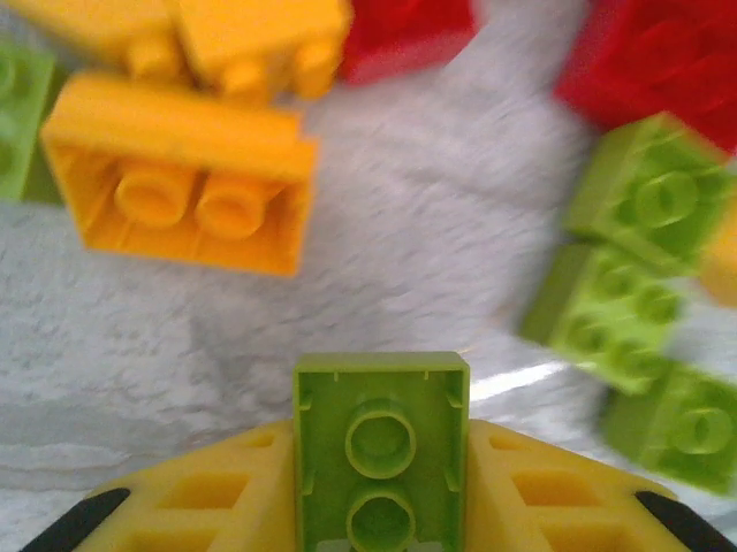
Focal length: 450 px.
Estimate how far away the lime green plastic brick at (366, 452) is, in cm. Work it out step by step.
Physical size ~ 3.1 cm
Opposite edges: (296, 452), (465, 452)
Size in pixels = 465 - 296 = 169 px
Distance = focal length * physical size / size in pixels = 450 * 3.1 / 169 = 8.3 cm
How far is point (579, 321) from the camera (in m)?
0.117
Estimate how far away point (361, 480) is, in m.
0.085
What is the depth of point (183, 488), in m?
0.069
